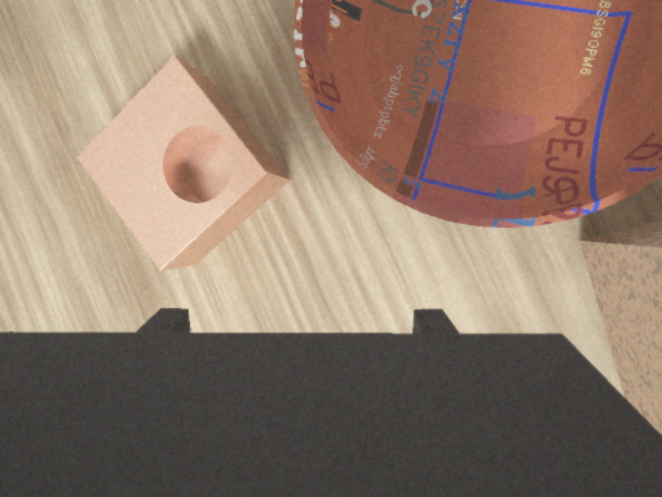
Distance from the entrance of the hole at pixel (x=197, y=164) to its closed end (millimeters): 18 mm
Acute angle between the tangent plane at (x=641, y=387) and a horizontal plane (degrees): 90 deg
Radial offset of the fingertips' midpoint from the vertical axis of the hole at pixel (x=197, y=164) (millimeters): 81 mm
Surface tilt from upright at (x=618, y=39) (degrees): 58 deg
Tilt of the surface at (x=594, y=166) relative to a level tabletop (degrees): 43 deg
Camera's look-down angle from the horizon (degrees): 77 deg
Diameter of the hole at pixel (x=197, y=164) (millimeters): 32 mm
